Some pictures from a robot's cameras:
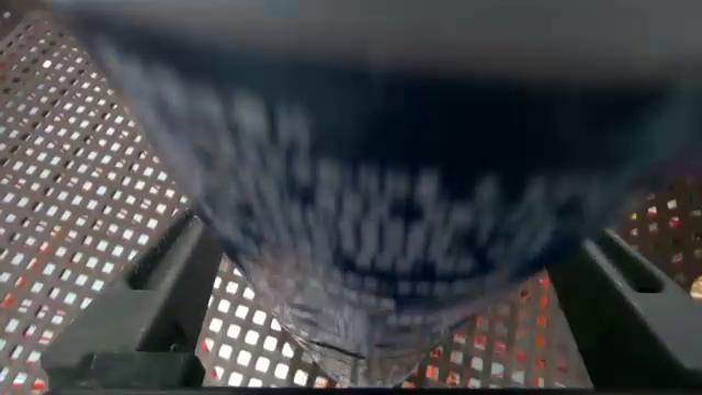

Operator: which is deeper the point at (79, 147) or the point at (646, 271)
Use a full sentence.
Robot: Between the point at (79, 147) and the point at (646, 271), the object deeper in the scene is the point at (79, 147).
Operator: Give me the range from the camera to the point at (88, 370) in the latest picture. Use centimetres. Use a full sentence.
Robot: The range from the camera to the point at (88, 370) in the latest picture is 6.4 centimetres.
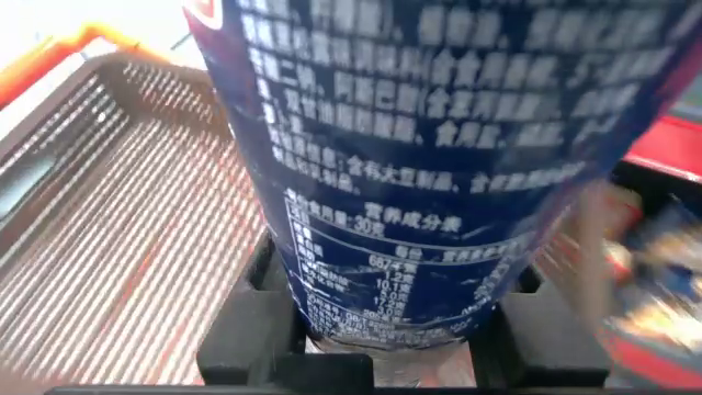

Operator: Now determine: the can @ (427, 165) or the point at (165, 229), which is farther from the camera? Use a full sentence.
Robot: Between the can @ (427, 165) and the point at (165, 229), the one lying at greater depth is the point at (165, 229).
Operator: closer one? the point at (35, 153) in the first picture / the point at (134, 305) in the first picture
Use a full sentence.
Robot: Between the point at (134, 305) in the first picture and the point at (35, 153) in the first picture, the nearer to the camera turns out to be the point at (134, 305) in the first picture.
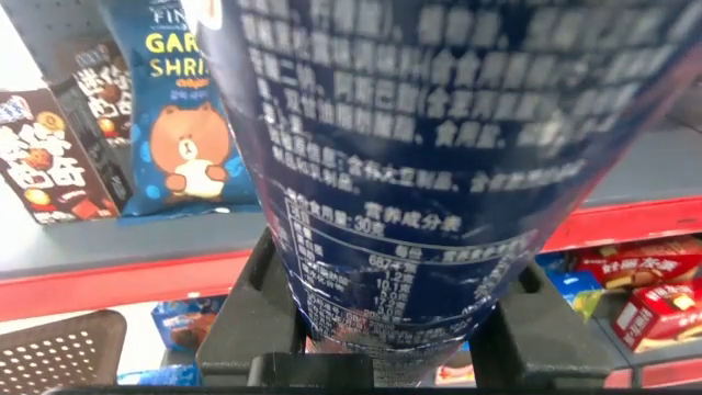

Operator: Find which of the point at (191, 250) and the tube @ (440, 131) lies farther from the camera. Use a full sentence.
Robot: Looking at the point at (191, 250) and the tube @ (440, 131), the one further back is the point at (191, 250).
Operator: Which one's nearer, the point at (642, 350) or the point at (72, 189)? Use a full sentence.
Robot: Between the point at (642, 350) and the point at (72, 189), the lens is nearest to the point at (72, 189).
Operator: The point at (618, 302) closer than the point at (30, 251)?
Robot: No
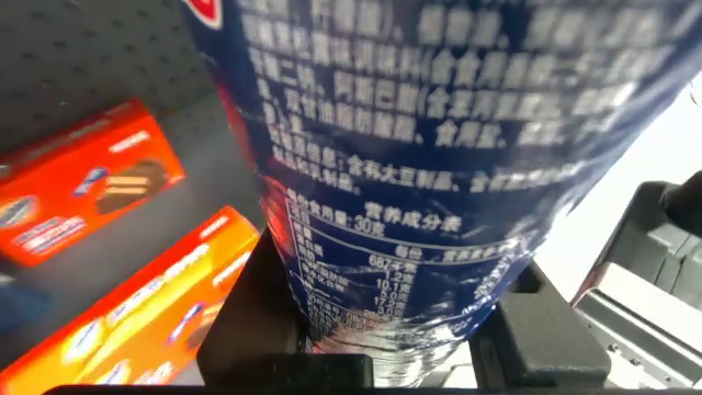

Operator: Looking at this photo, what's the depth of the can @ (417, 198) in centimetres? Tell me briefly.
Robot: The can @ (417, 198) is at a depth of 4.4 centimetres.
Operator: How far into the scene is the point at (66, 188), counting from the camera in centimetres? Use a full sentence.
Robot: Looking through the camera, the point at (66, 188) is about 33.0 centimetres away.
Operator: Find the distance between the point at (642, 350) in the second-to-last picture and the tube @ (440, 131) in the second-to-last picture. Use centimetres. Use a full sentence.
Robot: A straight line from the point at (642, 350) in the second-to-last picture to the tube @ (440, 131) in the second-to-last picture would be 86.6 centimetres long.
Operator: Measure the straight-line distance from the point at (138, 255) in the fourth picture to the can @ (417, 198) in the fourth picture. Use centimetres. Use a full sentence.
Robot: The can @ (417, 198) in the fourth picture lies at a distance from the point at (138, 255) in the fourth picture of about 39.7 centimetres.
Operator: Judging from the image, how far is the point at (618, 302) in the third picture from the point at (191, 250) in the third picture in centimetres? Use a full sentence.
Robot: From the point at (618, 302) in the third picture to the point at (191, 250) in the third picture it is 79.5 centimetres.
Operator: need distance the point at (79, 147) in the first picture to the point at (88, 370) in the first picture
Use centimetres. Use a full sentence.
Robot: The Euclidean distance from the point at (79, 147) in the first picture to the point at (88, 370) in the first picture measures 25.5 centimetres.
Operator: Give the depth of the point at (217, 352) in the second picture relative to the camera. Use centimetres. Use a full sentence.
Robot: The scene depth at the point at (217, 352) in the second picture is 7.3 centimetres.
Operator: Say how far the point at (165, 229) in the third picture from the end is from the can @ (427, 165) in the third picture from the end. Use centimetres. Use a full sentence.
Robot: The point at (165, 229) in the third picture from the end and the can @ (427, 165) in the third picture from the end sit about 39.6 centimetres from each other.
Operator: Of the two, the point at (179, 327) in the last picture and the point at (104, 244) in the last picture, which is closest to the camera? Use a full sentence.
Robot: Weighing the point at (179, 327) in the last picture against the point at (104, 244) in the last picture for camera distance, the nearer is the point at (179, 327) in the last picture.
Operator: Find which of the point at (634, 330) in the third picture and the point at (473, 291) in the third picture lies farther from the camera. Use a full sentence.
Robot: Between the point at (473, 291) in the third picture and the point at (634, 330) in the third picture, the one that lies farther from the camera is the point at (634, 330) in the third picture.
